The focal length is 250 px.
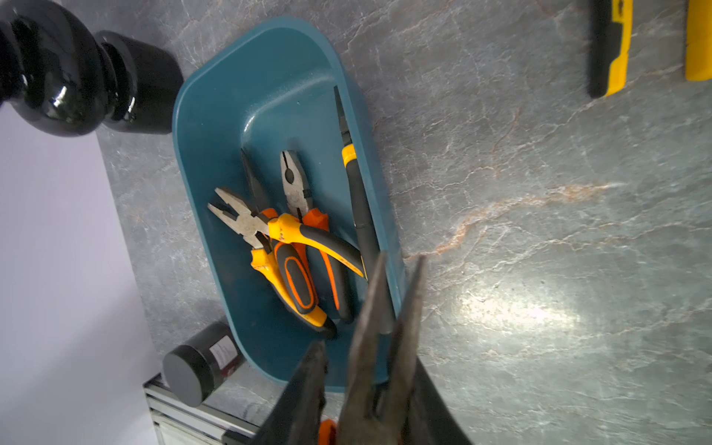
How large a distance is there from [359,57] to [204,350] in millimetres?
341

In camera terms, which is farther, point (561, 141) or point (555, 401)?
point (555, 401)

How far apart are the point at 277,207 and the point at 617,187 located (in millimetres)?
260

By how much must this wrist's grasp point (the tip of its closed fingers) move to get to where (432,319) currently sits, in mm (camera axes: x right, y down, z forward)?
(65, 34, 124)

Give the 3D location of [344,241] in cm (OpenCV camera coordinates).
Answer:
(-1.1, 2.0, 21.5)

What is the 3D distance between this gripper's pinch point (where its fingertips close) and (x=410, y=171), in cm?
14.3

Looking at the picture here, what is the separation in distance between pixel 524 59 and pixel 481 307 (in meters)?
0.17

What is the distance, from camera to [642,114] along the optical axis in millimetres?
145

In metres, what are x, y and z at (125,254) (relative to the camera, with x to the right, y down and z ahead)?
(-0.403, 0.063, 0.433)

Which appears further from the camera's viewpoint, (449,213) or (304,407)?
(449,213)

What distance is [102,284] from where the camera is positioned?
0.42m

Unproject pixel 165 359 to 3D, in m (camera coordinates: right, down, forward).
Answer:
(-0.230, 0.159, 0.297)

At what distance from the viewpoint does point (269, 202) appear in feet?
0.80

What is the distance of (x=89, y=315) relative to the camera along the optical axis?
40.8 centimetres

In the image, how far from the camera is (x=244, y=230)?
0.713 ft

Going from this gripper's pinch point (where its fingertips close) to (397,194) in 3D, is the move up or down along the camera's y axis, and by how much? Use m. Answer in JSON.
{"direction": "up", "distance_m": 0.067}

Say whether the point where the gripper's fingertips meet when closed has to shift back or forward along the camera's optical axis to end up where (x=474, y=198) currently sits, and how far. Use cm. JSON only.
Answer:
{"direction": "forward", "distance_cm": 9.2}

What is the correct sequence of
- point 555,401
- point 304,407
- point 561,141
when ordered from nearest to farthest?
point 304,407 → point 561,141 → point 555,401

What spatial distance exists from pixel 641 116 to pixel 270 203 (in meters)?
0.28

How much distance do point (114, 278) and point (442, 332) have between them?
53.8 cm

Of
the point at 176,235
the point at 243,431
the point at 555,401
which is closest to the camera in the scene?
the point at 555,401

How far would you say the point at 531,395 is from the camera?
199 millimetres

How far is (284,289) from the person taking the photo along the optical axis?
8.84 inches

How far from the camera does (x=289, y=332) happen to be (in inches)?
9.72

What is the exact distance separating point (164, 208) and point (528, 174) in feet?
1.36

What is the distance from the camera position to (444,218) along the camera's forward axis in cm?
19.9

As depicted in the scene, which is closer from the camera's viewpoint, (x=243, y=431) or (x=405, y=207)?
(x=405, y=207)
